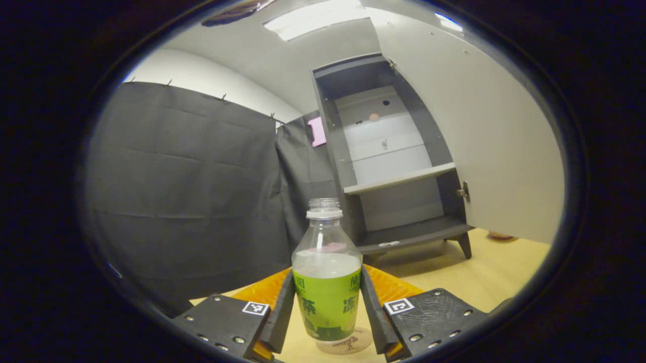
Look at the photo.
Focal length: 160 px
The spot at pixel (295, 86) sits 2391 millimeters from the camera.
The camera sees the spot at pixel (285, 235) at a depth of 1172 millimeters.
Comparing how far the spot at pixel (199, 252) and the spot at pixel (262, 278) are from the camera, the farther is the spot at pixel (262, 278).
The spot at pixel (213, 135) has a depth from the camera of 974 millimeters.
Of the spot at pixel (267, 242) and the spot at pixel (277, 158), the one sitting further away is the spot at pixel (277, 158).
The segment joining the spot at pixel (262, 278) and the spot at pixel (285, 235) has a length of 431 millimeters.
